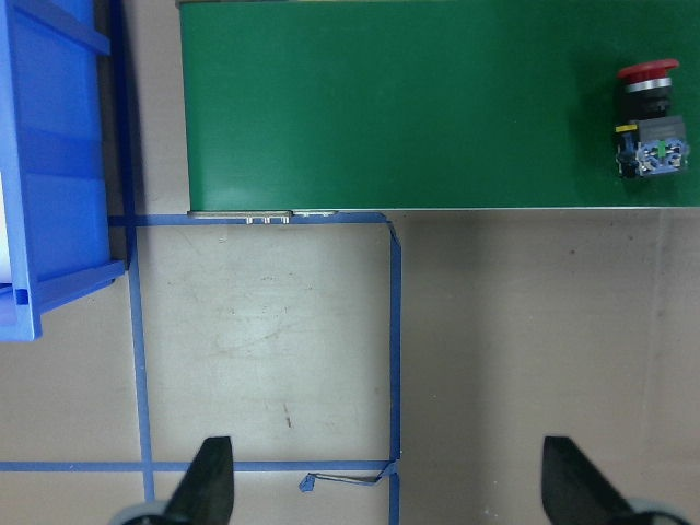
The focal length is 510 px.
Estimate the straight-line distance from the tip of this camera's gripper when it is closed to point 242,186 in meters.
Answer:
0.273

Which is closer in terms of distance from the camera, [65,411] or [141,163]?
[141,163]

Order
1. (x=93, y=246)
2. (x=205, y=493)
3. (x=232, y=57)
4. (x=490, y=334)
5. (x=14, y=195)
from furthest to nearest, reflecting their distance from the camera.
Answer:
(x=490, y=334) > (x=93, y=246) > (x=232, y=57) > (x=14, y=195) > (x=205, y=493)

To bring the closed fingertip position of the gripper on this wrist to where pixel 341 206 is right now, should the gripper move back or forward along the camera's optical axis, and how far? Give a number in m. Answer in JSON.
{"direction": "forward", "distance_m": 0.228}

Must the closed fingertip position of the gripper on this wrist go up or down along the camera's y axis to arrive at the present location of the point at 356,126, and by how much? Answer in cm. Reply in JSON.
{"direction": "up", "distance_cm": 16.1}

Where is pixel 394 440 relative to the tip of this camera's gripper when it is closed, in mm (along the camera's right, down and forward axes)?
(27, 112, 329)

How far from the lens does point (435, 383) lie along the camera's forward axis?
481 mm

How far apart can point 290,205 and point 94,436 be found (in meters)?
0.310

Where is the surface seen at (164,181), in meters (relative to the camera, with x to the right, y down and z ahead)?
(-0.168, -0.075, 0.454)

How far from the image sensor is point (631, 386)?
481mm

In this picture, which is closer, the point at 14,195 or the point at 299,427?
the point at 14,195

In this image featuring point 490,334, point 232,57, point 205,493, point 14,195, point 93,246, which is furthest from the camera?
point 490,334

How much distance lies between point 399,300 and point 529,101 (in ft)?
0.657

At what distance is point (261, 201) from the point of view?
388mm

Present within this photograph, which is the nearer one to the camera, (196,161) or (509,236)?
(196,161)

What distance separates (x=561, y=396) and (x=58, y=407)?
0.481 metres

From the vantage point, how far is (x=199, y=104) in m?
0.379

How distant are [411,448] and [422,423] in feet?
0.091

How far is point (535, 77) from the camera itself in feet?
1.235

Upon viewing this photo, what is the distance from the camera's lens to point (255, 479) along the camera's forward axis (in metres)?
0.496

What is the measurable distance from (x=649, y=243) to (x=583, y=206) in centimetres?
12.2

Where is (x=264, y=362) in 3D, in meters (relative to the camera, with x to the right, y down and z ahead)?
(-0.084, 0.092, 0.478)

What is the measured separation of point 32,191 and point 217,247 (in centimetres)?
15.5

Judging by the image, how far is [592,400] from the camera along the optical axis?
0.483 meters

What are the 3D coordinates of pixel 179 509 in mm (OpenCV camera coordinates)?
(-37, 53, 110)

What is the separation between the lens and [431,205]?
387mm

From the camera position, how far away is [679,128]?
357mm
